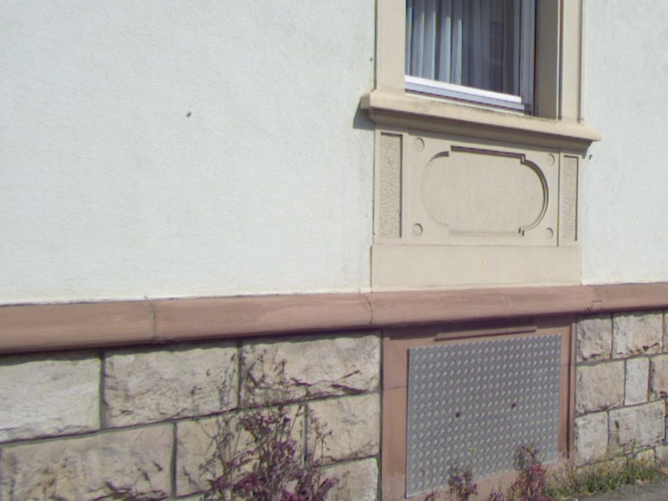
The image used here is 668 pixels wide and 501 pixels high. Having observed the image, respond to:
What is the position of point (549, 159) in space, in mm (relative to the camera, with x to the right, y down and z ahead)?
(1145, -467, 3912)

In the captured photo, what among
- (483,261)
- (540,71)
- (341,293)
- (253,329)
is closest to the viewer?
(253,329)

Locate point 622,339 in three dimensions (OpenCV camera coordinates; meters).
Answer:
(1.64, 0.49, 4.13)

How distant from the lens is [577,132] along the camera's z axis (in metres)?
3.91

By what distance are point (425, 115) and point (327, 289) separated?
89 centimetres

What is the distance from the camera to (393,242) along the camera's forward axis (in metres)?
3.39

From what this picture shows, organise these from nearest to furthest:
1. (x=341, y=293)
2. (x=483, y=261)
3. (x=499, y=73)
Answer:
(x=341, y=293) → (x=483, y=261) → (x=499, y=73)

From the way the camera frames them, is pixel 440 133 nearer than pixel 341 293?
No

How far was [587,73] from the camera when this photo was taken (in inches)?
161

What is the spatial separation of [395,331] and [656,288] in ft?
6.05

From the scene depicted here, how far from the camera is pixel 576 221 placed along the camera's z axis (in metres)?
4.03

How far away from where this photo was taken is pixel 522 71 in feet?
13.6

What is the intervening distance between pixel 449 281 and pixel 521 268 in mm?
483

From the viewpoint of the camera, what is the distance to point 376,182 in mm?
3345

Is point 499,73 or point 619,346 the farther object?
point 499,73

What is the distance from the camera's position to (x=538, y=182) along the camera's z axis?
12.8 feet

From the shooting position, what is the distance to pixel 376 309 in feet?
10.5

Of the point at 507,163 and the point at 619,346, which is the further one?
the point at 619,346

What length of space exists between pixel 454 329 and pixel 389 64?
1.44 meters

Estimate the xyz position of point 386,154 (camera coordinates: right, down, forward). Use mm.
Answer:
(240, -413, 3385)

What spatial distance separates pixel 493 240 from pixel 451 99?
737 mm

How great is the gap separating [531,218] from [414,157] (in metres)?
0.81

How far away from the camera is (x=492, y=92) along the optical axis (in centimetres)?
441
